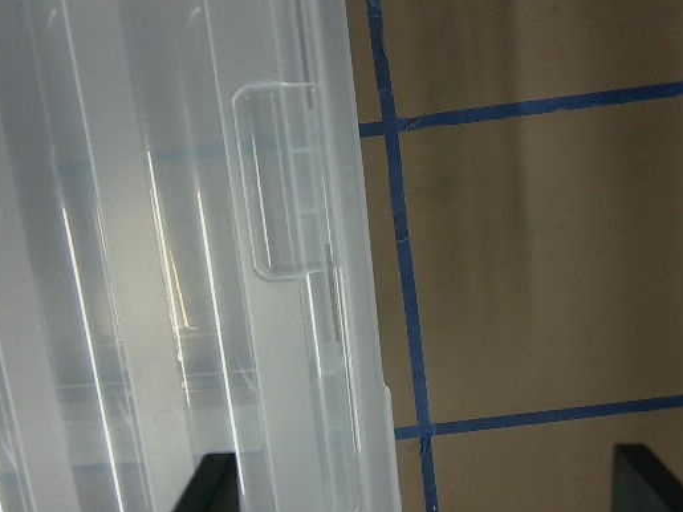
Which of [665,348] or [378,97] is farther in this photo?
[665,348]

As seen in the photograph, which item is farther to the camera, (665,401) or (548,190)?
(665,401)

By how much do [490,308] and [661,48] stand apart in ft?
0.730

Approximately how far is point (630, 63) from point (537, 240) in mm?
141

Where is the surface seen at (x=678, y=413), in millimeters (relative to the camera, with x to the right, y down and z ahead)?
(266, 125, 477)

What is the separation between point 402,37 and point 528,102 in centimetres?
10.1

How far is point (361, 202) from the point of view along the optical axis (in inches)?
11.90

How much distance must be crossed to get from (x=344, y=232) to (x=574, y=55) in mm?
240

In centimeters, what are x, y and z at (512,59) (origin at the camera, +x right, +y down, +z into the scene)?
(12.1, -13.9, 42.7)

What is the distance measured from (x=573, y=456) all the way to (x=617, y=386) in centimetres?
6.7

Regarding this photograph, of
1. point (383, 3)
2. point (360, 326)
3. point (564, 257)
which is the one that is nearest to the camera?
point (360, 326)

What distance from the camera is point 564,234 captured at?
0.451 metres

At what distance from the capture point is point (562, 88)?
1.407 ft

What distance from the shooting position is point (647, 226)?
17.58 inches

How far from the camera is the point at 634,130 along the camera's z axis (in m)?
0.432

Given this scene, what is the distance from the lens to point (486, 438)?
0.489 m

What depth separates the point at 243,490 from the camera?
1.328ft

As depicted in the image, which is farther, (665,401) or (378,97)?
(665,401)

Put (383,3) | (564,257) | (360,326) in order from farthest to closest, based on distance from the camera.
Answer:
(564,257) > (383,3) > (360,326)

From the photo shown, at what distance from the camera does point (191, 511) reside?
0.399 ft

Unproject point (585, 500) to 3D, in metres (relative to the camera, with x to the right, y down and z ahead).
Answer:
(0.199, 0.199, 0.497)

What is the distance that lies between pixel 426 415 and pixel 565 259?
0.163 m

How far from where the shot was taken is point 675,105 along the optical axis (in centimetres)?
42.7
